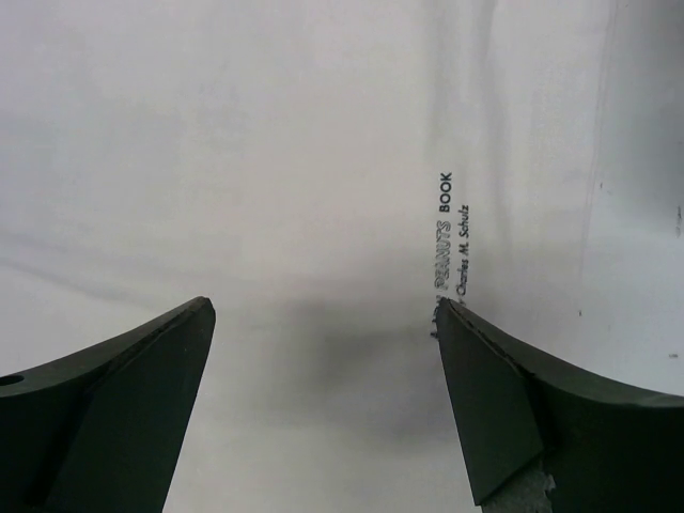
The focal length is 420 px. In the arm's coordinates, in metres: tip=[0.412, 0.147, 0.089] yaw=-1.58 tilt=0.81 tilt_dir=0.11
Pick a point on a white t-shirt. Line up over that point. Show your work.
White t-shirt: at (276, 159)
Going straight down, the gripper lands at: (348, 282)
Error right in the image ~ -0.039 m
Error up in the image ~ 0.065 m
Image right, in the arm's axes = (cos(yaw), sin(yaw)) = (cos(-1.58), sin(-1.58)) = (-0.009, -1.000)
Image up, in the arm's axes = (-sin(yaw), cos(yaw)) = (1.000, -0.009)
Move = error right * image right + error up * image up = -0.039 * (-0.009, -1.000) + 0.065 * (1.000, -0.009) = (0.065, 0.038) m
New position = tip + move = (0.412, 0.147) + (0.065, 0.038) = (0.477, 0.185) m
Distance to move = sqrt(0.065**2 + 0.038**2) = 0.075 m
Lined up before moving (within 0.02 m)? 0.075 >= 0.02, so no
